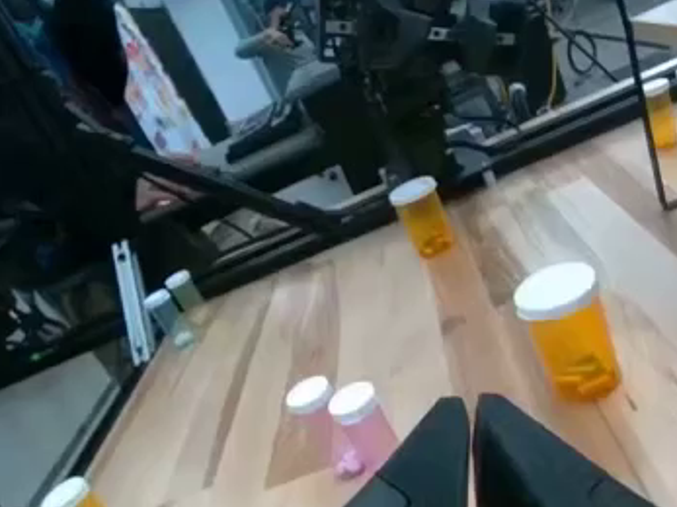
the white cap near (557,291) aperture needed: 4.0 centimeters.
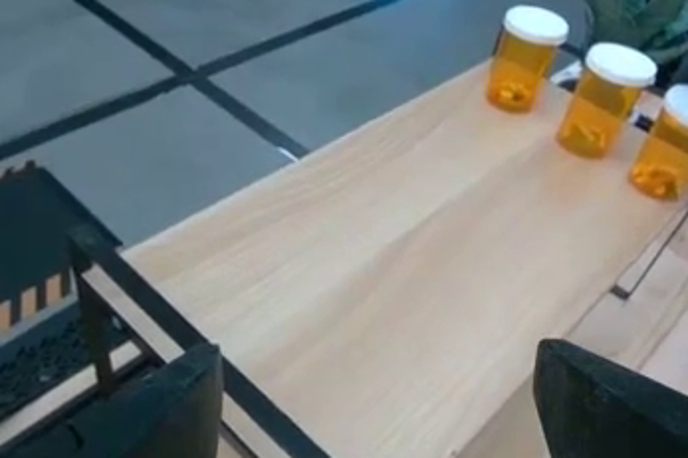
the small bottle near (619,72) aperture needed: 3.8 centimeters.
